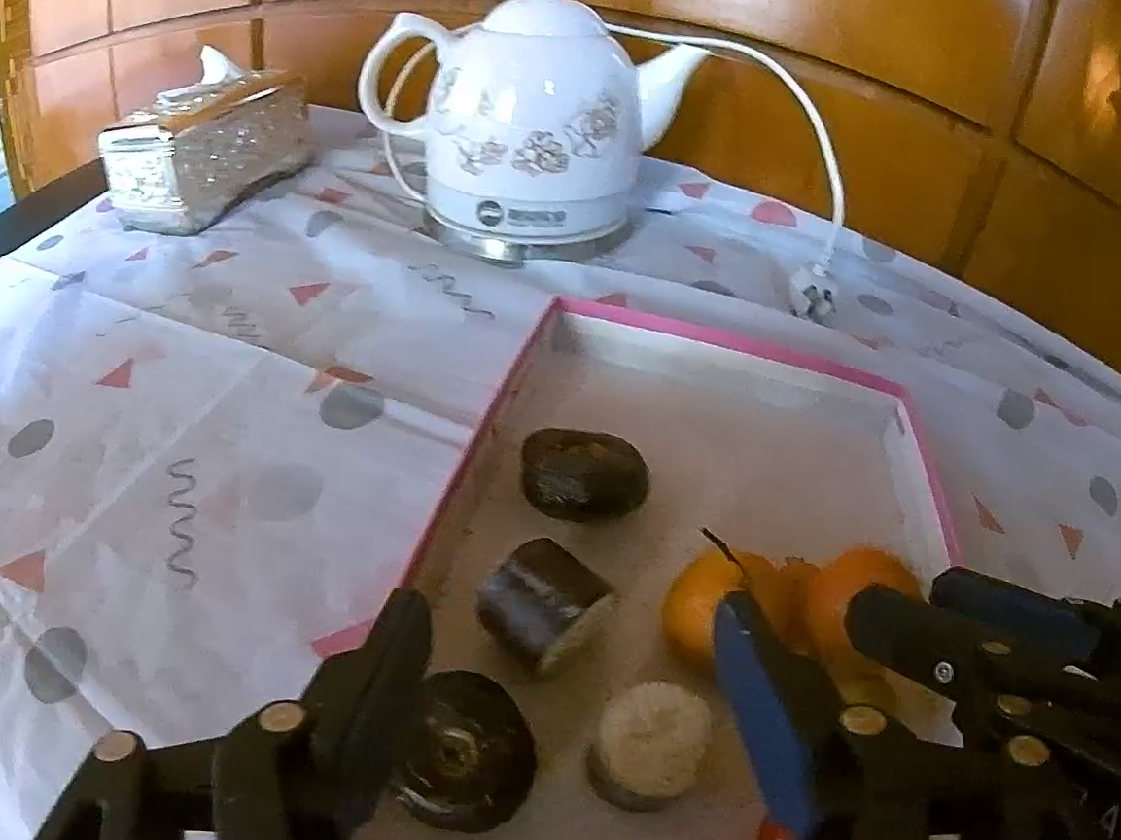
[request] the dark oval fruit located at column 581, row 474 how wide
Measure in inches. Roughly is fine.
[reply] 2in.
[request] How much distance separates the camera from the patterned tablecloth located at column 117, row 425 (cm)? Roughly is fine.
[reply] 23cm.
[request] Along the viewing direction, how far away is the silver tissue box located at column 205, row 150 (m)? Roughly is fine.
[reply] 0.36m.
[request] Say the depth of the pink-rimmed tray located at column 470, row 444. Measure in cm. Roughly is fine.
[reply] 20cm.
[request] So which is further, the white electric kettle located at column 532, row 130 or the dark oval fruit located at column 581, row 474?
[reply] The white electric kettle.
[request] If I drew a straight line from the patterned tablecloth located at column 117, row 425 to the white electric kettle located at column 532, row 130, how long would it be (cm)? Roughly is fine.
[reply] 28cm.
